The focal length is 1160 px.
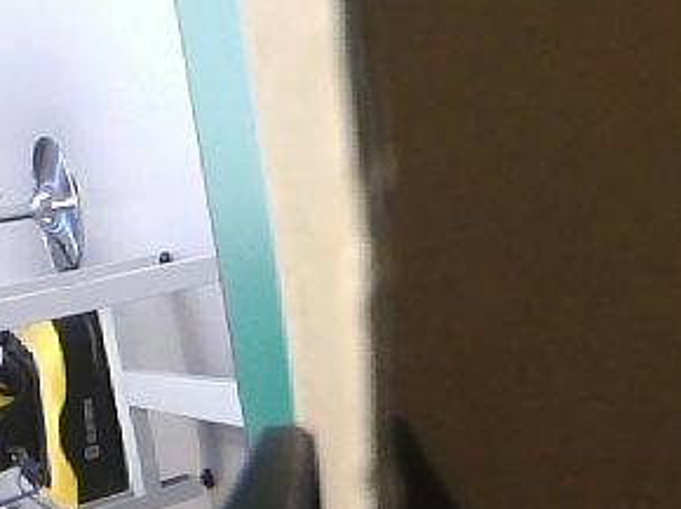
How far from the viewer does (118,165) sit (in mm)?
2497

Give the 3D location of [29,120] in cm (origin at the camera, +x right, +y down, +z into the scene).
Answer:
(-77.6, -33.5, 287.7)

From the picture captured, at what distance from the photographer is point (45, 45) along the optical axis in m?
2.717

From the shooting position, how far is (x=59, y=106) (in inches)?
106.76

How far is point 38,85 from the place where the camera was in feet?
9.181

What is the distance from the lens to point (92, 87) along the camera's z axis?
2547 millimetres

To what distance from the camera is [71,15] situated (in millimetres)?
2562

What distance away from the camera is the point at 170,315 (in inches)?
96.06

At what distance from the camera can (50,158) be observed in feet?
9.157

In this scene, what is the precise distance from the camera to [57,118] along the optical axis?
2735 mm

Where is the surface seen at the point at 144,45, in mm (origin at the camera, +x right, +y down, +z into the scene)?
(-393, -420, 2303)

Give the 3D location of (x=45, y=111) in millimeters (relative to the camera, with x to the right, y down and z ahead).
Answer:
(-711, -347, 2781)
